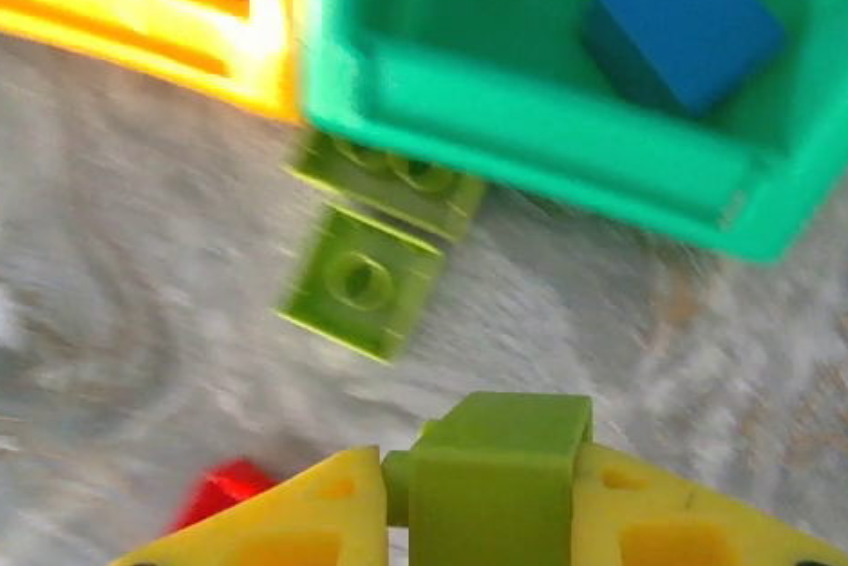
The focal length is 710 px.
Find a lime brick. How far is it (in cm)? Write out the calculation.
Location: (494, 554)
Endpoints: (396, 522), (570, 522)
Size in pixels = 570 - 396 = 174 px
True size: about 2.0 cm
Depth = focal length * true size / size in pixels = 710 * 2.0 / 174 = 8.2 cm
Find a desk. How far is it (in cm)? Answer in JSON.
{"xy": [53, 330], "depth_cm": 20.3}
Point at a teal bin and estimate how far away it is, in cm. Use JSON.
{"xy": [612, 156], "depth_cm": 16.2}
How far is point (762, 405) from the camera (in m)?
0.191
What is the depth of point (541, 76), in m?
0.202
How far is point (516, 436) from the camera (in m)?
0.082
